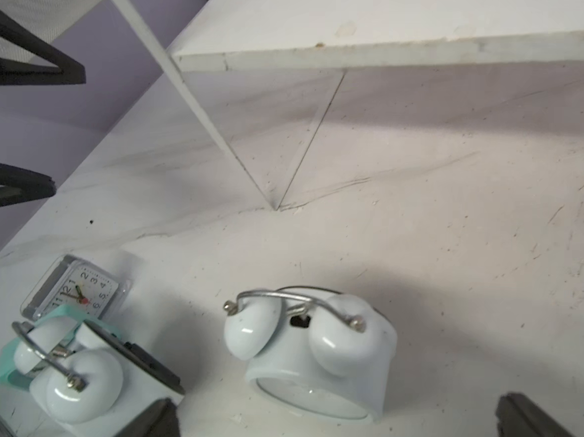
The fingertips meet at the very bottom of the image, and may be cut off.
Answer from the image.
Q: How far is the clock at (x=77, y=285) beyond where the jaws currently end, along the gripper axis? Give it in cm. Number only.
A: 18.7
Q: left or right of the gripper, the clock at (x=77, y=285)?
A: left
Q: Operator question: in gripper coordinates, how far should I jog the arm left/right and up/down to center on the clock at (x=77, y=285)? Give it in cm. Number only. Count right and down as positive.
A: -24.0, 9.7
